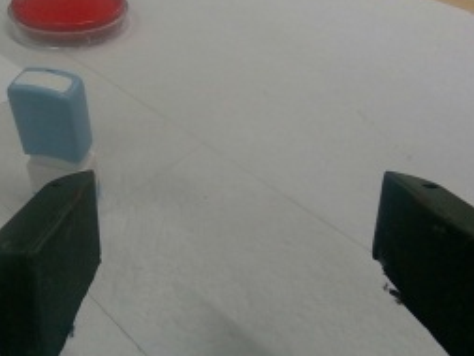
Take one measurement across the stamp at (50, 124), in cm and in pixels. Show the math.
Real span ~ 2.5 cm
Opposite edges: (19, 133), (88, 115)
Span in pixels = sqrt((88 - 19)**2 + (133 - 115)**2) = 71 px
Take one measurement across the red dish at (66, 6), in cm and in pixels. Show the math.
Real span ~ 7.6 cm
Opposite edges: (10, 16), (126, 7)
Span in pixels = sqrt((126 - 10)**2 + (16 - 7)**2) = 116 px
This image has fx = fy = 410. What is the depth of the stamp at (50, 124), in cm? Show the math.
Distance = focal length * real span / span in pixels = 410 * 2.5 / 71 = 14.4 cm
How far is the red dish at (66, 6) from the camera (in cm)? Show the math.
Distance = focal length * real span / span in pixels = 410 * 7.6 / 116 = 26.9 cm
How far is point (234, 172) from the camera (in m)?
0.198
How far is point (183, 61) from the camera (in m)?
0.266
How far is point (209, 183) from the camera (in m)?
0.191
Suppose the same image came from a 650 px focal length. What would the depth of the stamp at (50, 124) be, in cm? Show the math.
Distance = focal length * real span / span in pixels = 650 * 2.5 / 71 = 22.9 cm
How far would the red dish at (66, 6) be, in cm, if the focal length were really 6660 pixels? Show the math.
Distance = focal length * real span / span in pixels = 6660 * 7.6 / 116 = 436.3 cm
